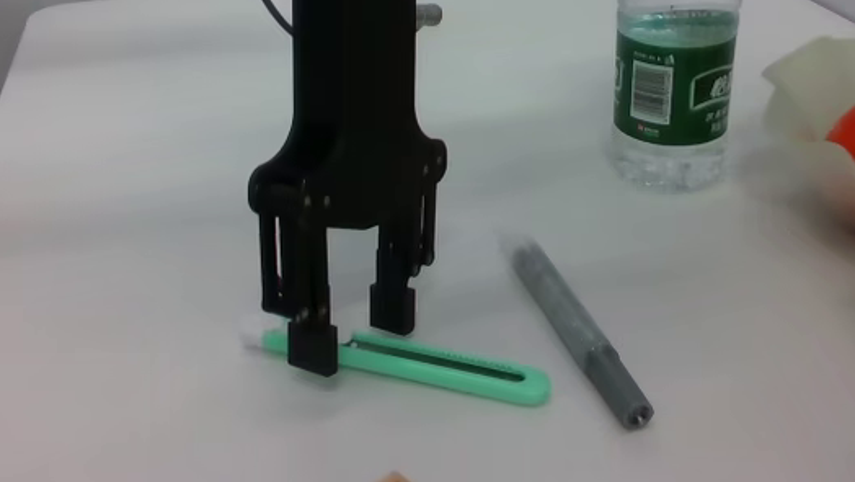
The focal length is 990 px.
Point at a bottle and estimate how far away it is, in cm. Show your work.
Pixel: (673, 38)
Edges: (618, 6), (738, 13)
Apparent span = sqrt((738 - 618)^2 + (13 - 6)^2) = 120 px
Physical span: about 5.9 cm
Distance = focal length * physical span / apparent span = 990 * 5.9 / 120 = 48.7 cm
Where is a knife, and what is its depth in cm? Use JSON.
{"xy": [410, 373], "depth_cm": 38.6}
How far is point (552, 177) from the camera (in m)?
0.539
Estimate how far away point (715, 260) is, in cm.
46.2
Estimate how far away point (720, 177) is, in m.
0.533
